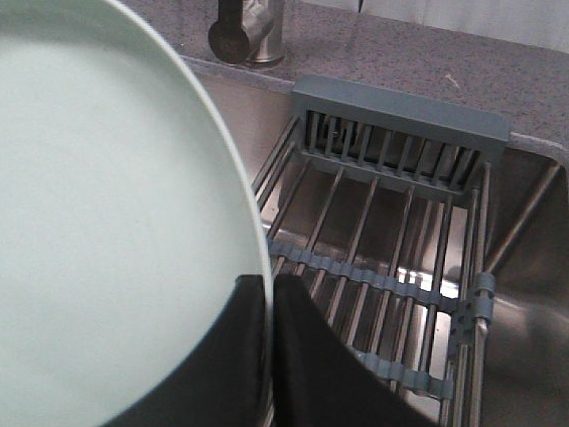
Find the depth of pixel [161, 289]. Approximately 14.0 centimeters.
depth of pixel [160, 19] That's 54.7 centimeters.
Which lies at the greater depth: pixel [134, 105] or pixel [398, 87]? Pixel [398, 87] is the farther one.
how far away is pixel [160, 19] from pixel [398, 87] roughly 27.5 centimeters
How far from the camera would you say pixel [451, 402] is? 31.8 centimeters.
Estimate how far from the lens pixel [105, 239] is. About 14.5 centimeters.
